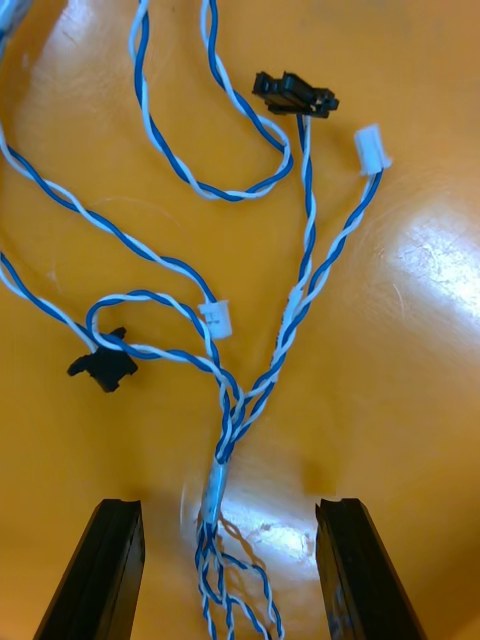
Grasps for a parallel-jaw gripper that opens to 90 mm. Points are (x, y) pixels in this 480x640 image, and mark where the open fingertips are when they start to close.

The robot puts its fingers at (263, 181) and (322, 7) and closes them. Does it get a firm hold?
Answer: Yes

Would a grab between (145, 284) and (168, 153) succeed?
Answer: No

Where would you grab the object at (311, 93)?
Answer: [[274, 172], [317, 18]]

